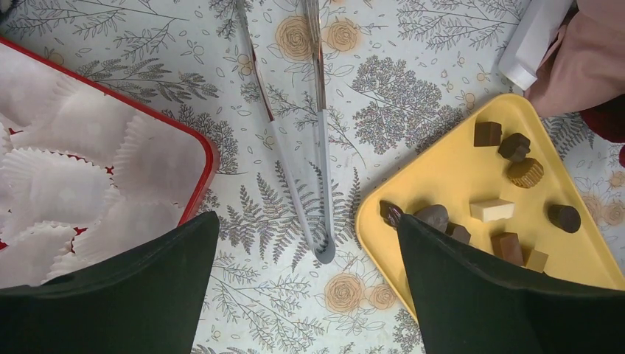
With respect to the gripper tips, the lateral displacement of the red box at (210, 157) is 2.7 in left.
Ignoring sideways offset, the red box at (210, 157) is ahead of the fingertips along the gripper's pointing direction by 2.7 in.
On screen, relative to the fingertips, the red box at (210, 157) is higher.
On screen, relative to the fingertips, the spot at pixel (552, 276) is lower.
